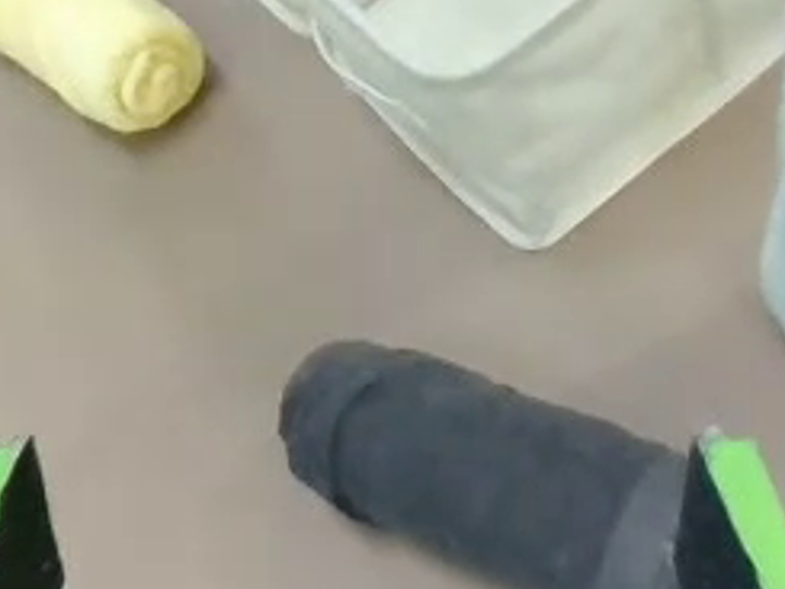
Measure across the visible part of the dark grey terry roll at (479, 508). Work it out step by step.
True span ≈ 7.9 cm
Opposite edges: (455, 569), (525, 397)
Span in pixels = √((525 − 455)² + (569 − 397)²) = 186 px
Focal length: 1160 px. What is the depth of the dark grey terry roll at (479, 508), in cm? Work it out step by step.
Depth = focal length × true span ÷ span in pixels = 1160 × 7.9 ÷ 186 = 49.3 cm
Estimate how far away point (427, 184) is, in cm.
63.2
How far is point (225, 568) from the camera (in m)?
0.55
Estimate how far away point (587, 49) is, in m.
0.50
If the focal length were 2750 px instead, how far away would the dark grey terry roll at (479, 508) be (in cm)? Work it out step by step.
Depth = focal length × true span ÷ span in pixels = 2750 × 7.9 ÷ 186 = 116.8 cm
